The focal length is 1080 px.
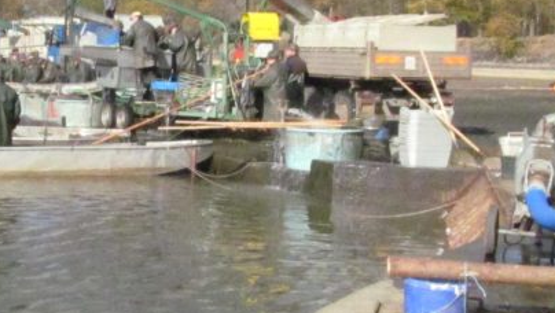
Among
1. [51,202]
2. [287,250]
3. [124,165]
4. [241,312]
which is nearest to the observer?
[241,312]

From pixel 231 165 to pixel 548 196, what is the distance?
32.5 ft

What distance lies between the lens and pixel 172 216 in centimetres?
1385

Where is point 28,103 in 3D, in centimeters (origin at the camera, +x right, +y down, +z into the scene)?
(-547, -117, 2325)

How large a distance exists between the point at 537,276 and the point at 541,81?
4833cm

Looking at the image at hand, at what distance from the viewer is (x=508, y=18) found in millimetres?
68167

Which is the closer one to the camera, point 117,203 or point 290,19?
point 117,203

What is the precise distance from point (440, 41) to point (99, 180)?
7521 millimetres

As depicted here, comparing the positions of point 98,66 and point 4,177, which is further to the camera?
point 98,66

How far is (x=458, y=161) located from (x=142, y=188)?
4708mm

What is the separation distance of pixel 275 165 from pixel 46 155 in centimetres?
361

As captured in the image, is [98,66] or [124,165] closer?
[124,165]

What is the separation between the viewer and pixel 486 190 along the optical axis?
12.7 metres

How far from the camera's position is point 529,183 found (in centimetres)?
848

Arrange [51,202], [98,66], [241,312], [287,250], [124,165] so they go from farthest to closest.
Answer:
[98,66]
[124,165]
[51,202]
[287,250]
[241,312]

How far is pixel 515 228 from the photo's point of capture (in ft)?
29.3

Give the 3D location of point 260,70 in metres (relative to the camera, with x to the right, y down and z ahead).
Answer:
(-0.33, -1.63, 20.51)

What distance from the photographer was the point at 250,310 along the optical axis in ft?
29.5

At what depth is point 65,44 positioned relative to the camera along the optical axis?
2558 centimetres

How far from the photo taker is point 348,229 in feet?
43.5

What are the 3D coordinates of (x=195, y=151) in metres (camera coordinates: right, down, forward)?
(-1.33, -0.08, 17.58)

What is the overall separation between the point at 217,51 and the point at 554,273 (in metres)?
17.6

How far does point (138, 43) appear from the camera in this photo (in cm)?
2171
